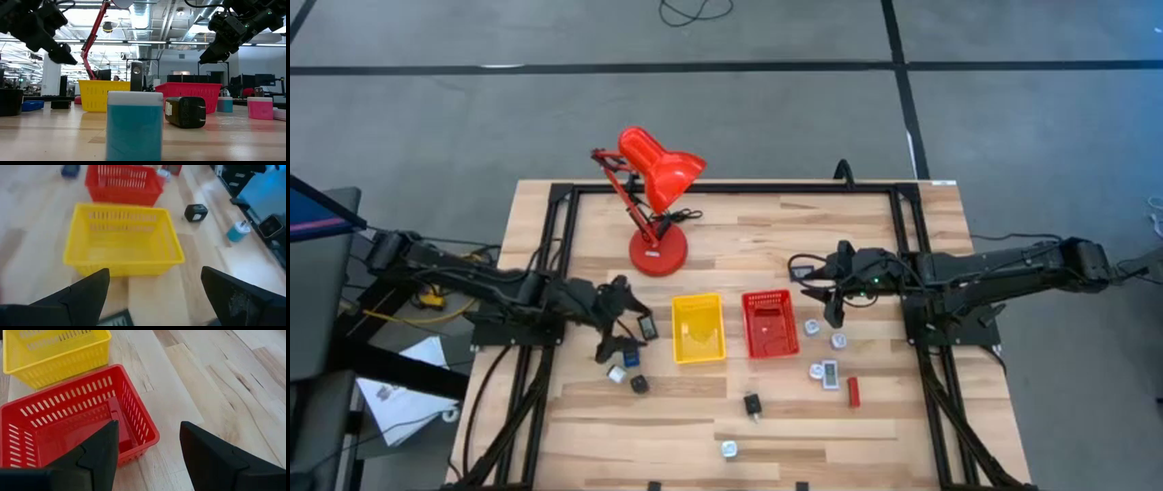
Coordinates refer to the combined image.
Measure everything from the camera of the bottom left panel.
The straight-line distance between the gripper tips and the red basket seen at (x=76, y=421) is 182 mm.
